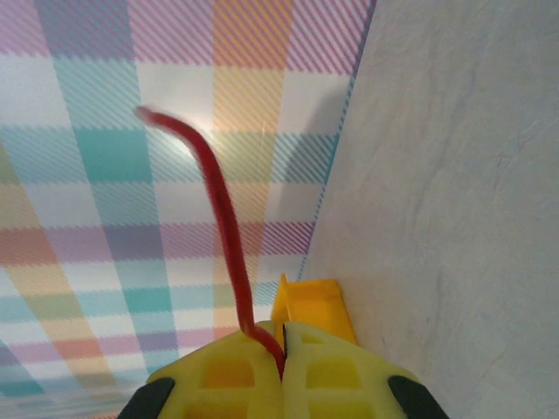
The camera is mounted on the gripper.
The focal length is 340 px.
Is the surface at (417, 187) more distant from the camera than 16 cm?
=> Yes
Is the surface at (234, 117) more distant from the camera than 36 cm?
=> Yes
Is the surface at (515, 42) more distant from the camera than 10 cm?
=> Yes
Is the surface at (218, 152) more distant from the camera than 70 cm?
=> No
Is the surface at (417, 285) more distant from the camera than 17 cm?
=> Yes
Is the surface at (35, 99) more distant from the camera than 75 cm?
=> No
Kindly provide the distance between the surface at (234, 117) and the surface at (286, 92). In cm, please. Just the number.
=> 7.5
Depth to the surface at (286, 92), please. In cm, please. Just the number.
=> 44.2
